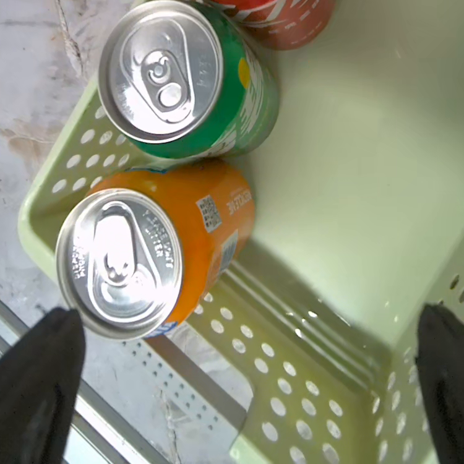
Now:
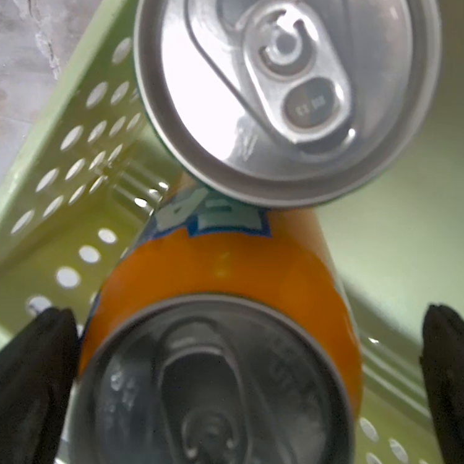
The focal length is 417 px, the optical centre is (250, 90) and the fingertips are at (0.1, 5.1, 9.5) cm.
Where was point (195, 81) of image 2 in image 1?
[126, 93]
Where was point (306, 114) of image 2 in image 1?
[168, 100]
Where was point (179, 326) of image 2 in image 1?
[114, 202]
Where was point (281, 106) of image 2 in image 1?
[158, 98]
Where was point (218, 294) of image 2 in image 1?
[126, 189]
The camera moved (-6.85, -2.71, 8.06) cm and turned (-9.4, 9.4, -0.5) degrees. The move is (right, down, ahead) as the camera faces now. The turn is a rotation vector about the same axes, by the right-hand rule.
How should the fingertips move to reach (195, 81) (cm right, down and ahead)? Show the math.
In image 1: (126, 93)
Lens distortion: small
Without the rotation = (126, 93) rotated by (9.4, -9.4, 0.5) degrees = (45, 20)
Parallax in x = 45 - 195 = -150 px
Pixels from centre = 45 - 250 = -205 px
Depth = (focal length · move right - pixels from centre · move ahead) / parallax = (417 · (-6.85) - (-205) · 8.06) / (-150) = (-2856.45 - (-1652.3)) / (-150) = -1204.15 / (-150) = 8.0 cm
Right of the camera = (x - centre x) · depth / focal length = (195 - 250) · 8.0 / 417 = -1.1 cm
Down from the camera = (y - centre y) · depth / focal length = (81 - 90) · 8.0 / 417 = -0.2 cm
From the fingertips = (right, down, depth) - fingertips = (-1.1, -0.2, 8.0) - (0.1, 5.1, 9.5) = (-1.2, -5.3, -1.5) cm
Between the fingers? no
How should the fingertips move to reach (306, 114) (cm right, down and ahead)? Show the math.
In image 1: (168, 100)
Lens distortion: small
Without the rotation = (168, 100) rotated by (9.4, -9.4, 0.5) degrees = (93, 29)
Parallax in x = 93 - 306 = -213 px
Pixels from centre = 93 - 250 = -157 px
Depth = (focal length · move right - pixels from centre · move ahead) / parallax = (417 · (-6.85) - (-157) · 8.06) / (-213) = (-2856.45 - (-1265.42)) / (-213) = -1591.03 / (-213) = 7.5 cm
Right of the camera = (x - centre x) · depth / focal length = (306 - 250) · 7.5 / 417 = 1.0 cm
Down from the camera = (y - centre y) · depth / focal length = (114 - 90) · 7.5 / 417 = 0.4 cm
From the fingertips = (right, down, depth) - fingertips = (1.0, 0.4, 7.5) - (0.1, 5.1, 9.5) = (0.9, -4.7, -2.0) cm
Between the fingers? no
